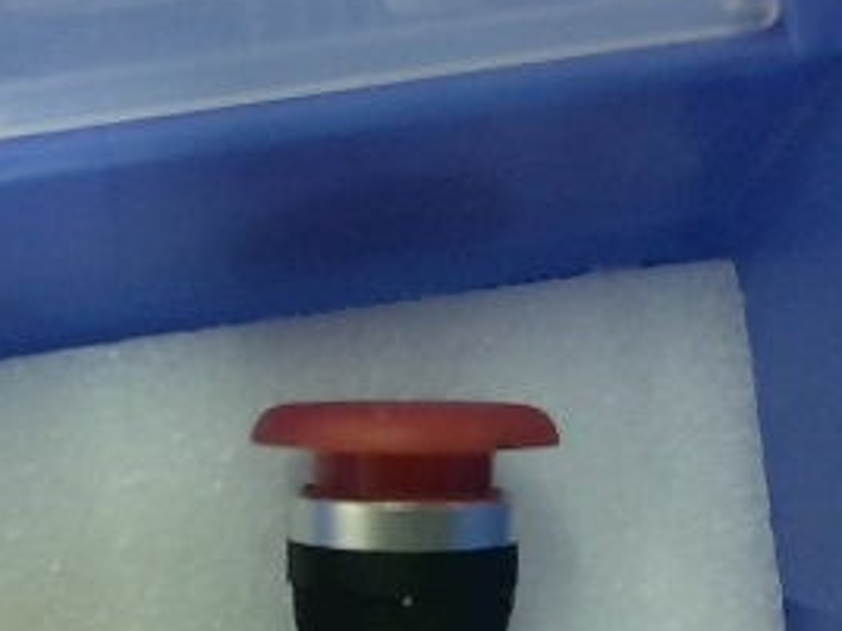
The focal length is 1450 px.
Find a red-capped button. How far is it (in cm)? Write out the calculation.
Position in the image: (381, 450)
Endpoints: (405, 403), (405, 497)
Size in the image = 497 - 403 = 94 px
Real size: about 1.1 cm
Distance from the camera = focal length * real size / size in the image = 1450 * 1.1 / 94 = 17.0 cm
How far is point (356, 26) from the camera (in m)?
0.166
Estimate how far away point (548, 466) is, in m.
0.205
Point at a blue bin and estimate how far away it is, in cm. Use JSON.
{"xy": [680, 58], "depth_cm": 16.7}
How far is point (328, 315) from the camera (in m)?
0.207
